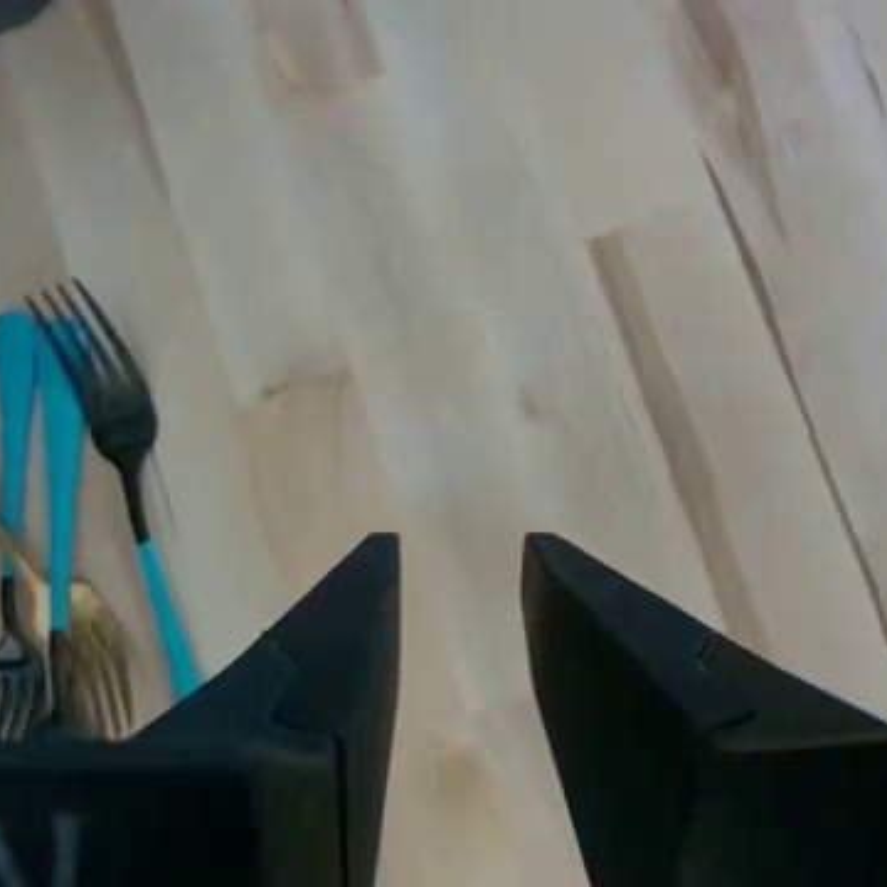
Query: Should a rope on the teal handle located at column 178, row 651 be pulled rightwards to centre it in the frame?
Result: yes
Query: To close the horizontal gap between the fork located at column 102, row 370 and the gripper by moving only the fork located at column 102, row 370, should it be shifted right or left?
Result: right
